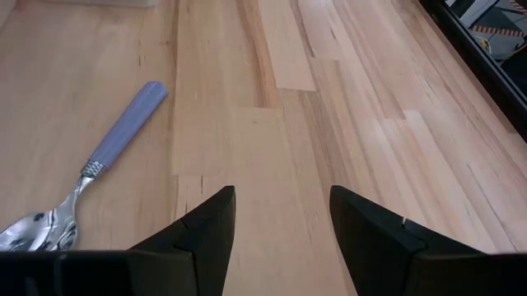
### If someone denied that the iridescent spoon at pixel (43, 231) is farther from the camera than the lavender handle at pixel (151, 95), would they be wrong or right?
Right

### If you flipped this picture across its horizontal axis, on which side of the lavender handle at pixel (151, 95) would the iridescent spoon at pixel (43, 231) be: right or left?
Left

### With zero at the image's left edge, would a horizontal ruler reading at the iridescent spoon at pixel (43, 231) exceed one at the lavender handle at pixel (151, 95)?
No

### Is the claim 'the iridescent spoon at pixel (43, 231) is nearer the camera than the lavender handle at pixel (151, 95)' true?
Yes

